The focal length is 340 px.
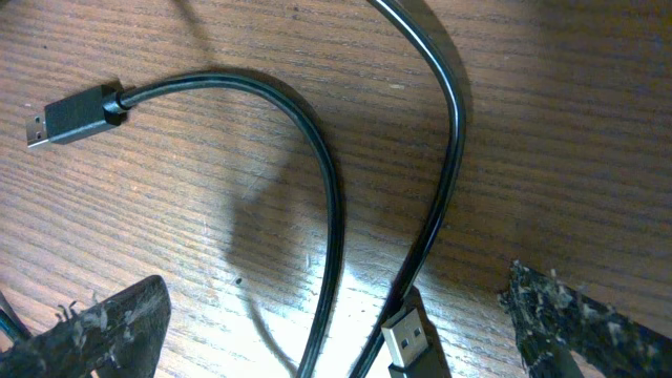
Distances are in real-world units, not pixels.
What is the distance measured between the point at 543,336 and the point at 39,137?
178 millimetres

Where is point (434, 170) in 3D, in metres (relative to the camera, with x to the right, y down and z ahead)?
(0.029, -0.005, 0.097)

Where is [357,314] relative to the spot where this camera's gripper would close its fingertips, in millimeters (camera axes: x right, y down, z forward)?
(8, 6, 14)

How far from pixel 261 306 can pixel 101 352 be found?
2.18 inches

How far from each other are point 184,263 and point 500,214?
10.7cm

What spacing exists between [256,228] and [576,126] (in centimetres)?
9.7

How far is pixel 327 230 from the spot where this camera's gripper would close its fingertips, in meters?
0.03

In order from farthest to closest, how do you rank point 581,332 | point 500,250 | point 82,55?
1. point 82,55
2. point 500,250
3. point 581,332

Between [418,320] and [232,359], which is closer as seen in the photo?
[418,320]

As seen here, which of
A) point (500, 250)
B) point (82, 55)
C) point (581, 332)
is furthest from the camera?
point (82, 55)

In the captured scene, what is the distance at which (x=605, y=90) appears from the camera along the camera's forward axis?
3.31 inches

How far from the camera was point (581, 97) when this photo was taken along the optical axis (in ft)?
0.28

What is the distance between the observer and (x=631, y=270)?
88 mm

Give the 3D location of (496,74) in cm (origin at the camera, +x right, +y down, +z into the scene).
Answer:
(4.3, -3.0, 9.0)

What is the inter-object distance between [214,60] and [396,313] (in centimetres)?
9.8

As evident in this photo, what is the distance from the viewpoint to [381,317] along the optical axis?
0.11m

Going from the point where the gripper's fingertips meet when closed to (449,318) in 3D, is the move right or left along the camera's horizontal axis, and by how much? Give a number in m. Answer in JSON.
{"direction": "right", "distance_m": 0.035}

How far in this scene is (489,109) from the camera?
9.1 cm

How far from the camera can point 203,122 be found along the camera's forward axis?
11.5cm

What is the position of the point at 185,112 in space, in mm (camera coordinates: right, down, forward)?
(-50, -25, 116)

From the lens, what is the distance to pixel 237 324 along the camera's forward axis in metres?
0.12

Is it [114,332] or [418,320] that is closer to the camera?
[114,332]

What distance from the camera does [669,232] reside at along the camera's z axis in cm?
8.4

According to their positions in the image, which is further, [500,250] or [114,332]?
[500,250]

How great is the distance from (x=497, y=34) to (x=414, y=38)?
2.1cm

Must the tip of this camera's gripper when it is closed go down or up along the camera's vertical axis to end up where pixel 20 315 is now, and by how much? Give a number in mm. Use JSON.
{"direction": "down", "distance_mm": 23}

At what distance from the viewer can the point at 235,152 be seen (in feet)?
0.37
